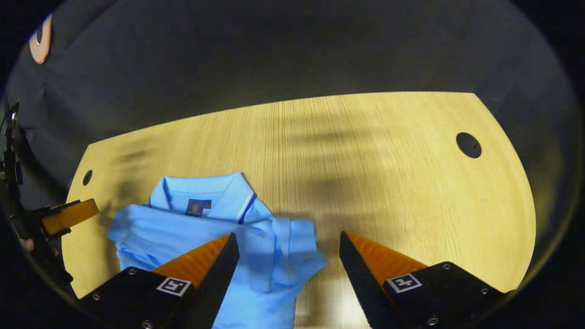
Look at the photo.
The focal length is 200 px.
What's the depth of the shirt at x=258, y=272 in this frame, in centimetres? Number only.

17.6

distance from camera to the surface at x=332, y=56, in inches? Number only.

9.1

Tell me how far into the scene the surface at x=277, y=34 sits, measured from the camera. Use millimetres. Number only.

192

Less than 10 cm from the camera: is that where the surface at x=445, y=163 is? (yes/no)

no

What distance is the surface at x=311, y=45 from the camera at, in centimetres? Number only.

21.2

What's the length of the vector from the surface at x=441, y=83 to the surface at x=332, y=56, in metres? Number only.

0.235

